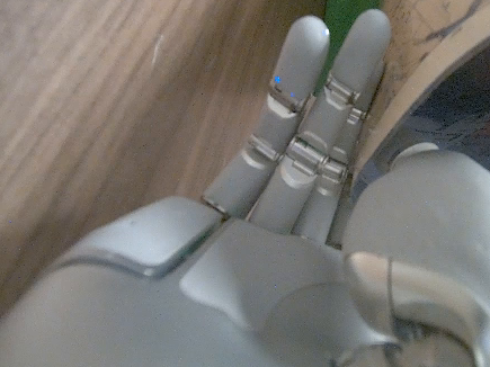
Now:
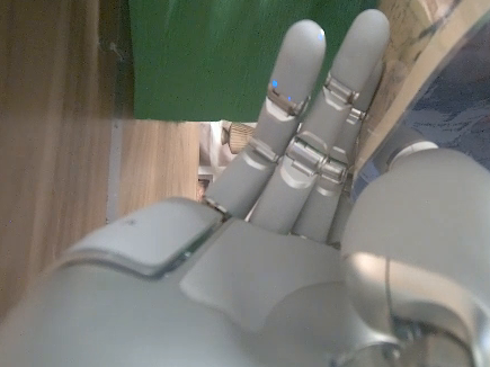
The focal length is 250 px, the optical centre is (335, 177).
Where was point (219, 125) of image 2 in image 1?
hidden
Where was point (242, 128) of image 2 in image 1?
hidden
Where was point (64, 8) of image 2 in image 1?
hidden
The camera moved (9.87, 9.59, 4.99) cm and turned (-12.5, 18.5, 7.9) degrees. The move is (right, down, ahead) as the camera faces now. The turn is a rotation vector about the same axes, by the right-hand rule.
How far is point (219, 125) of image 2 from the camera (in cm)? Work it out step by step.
In image 1: hidden, so can't triangulate
Depth ≈ 60.0 cm
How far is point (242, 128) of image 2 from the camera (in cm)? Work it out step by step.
In image 1: hidden, so can't triangulate
Depth ≈ 61.6 cm
